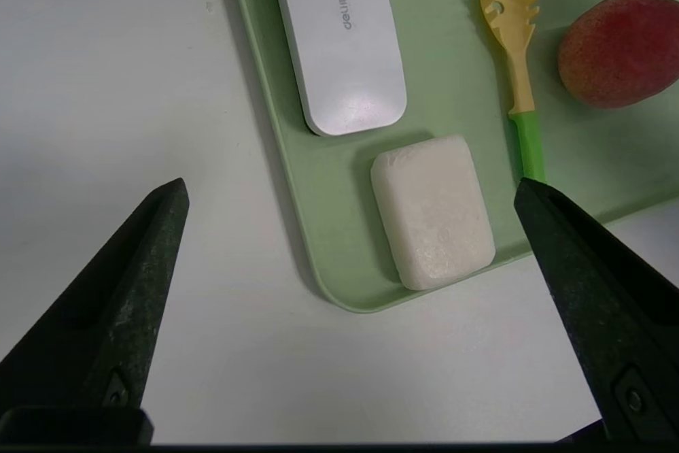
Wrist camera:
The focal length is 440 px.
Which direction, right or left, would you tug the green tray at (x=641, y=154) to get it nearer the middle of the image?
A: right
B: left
B
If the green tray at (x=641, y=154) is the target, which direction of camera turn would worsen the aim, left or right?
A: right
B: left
B
